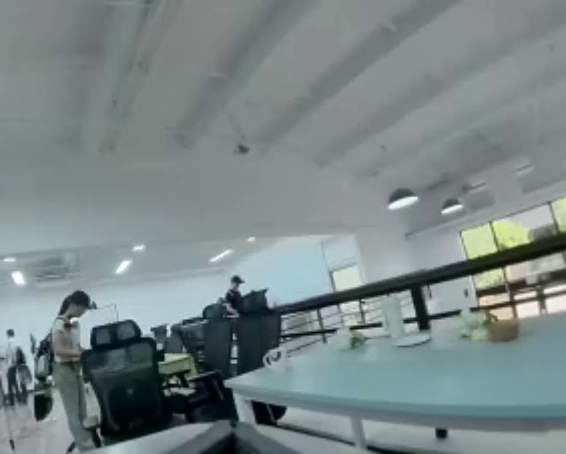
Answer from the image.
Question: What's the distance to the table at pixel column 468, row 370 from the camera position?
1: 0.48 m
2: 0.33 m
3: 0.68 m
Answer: 3: 0.68 m

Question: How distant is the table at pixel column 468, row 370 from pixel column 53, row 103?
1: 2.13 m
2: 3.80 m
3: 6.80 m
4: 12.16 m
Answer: 2: 3.80 m

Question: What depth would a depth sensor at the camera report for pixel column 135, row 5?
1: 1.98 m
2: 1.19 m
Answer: 1: 1.98 m

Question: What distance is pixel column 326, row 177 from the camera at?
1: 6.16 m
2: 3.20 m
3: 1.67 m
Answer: 1: 6.16 m

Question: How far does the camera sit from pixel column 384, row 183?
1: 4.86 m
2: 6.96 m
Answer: 2: 6.96 m

